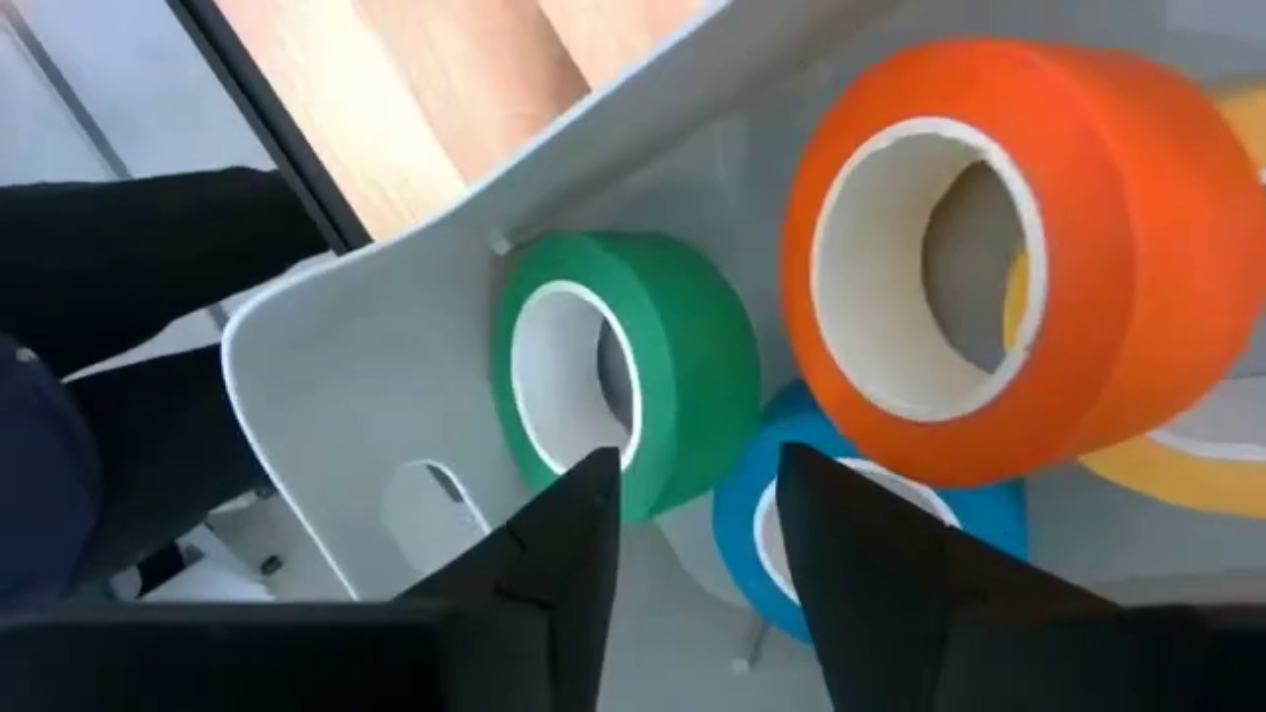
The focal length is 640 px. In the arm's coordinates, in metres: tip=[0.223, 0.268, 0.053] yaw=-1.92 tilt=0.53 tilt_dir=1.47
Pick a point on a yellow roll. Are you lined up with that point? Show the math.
Yellow roll: at (1187, 459)
Going straight down, the gripper lands at: (789, 355)
Gap right in the picture ≈ 0.071 m
Gap up in the picture ≈ 0.004 m
Picture right, in the arm's axes = (cos(yaw), sin(yaw)) = (cos(-1.92), sin(-1.92)) = (-0.342, -0.940)
Picture up, in the arm's axes = (-sin(yaw), cos(yaw)) = (0.940, -0.342)
Move = gap right × picture right + gap up × picture up = 0.071 × (-0.342, -0.940) + 0.004 × (0.940, -0.342) = (-0.021, -0.068) m
New position = tip + move = (0.223, 0.268) + (-0.021, -0.068) = (0.202, 0.200) m
Distance to move = √((-0.021)² + (-0.068)²) = 0.071 m
Lined up (within 0.02 m)? 0.071 ≥ 0.02, so no
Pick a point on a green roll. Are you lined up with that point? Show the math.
Green roll: at (673, 356)
Going straight down, the gripper lands at: (789, 355)
Gap right in the picture ≈ -0.014 m
Gap up in the picture ≈ 0.010 m
Picture right, in the arm's axes = (cos(yaw), sin(yaw)) = (cos(-1.92), sin(-1.92)) = (-0.342, -0.940)
Picture up, in the arm's axes = (-sin(yaw), cos(yaw)) = (0.940, -0.342)
Move = gap right × picture right + gap up × picture up = -0.014 × (-0.342, -0.940) + 0.010 × (0.940, -0.342) = (0.014, 0.010) m
New position = tip + move = (0.223, 0.268) + (0.014, 0.010) = (0.237, 0.278) m
Distance to move = √(0.014² + 0.010²) = 0.017 m
Lined up (within 0.02 m)? 0.017 < 0.02, so yes
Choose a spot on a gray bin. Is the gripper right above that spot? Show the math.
Gray bin: at (376, 339)
Going straight down, the gripper lands at: (789, 355)
Gap right in the picture ≈ -0.068 m
Gap up in the picture ≈ 0.011 m
Picture right, in the arm's axes = (cos(yaw), sin(yaw)) = (cos(-1.92), sin(-1.92)) = (-0.342, -0.940)
Picture up, in the arm's axes = (-sin(yaw), cos(yaw)) = (0.940, -0.342)
Move = gap right × picture right + gap up × picture up = -0.068 × (-0.342, -0.940) + 0.011 × (0.940, -0.342) = (0.034, 0.060) m
New position = tip + move = (0.223, 0.268) + (0.034, 0.060) = (0.257, 0.328) m
Distance to move = √(0.034² + 0.060²) = 0.069 m
Lined up (within 0.02 m)? 0.069 ≥ 0.02, so no
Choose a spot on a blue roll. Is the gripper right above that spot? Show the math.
Blue roll: at (748, 493)
Going straight down, the gripper lands at: (789, 355)
Gap right in the picture ≈ 0.001 m
Gap up in the picture ≈ -0.025 m
Picture right, in the arm's axes = (cos(yaw), sin(yaw)) = (cos(-1.92), sin(-1.92)) = (-0.342, -0.940)
Picture up, in the arm's axes = (-sin(yaw), cos(yaw)) = (0.940, -0.342)
Move = gap right × picture right + gap up × picture up = 0.001 × (-0.342, -0.940) + (-0.025) × (0.940, -0.342) = (-0.024, 0.008) m
New position = tip + move = (0.223, 0.268) + (-0.024, 0.008) = (0.199, 0.276) m
Distance to move = √((-0.024)² + 0.008²) = 0.025 m
Lined up (within 0.02 m)? 0.025 ≥ 0.02, so no
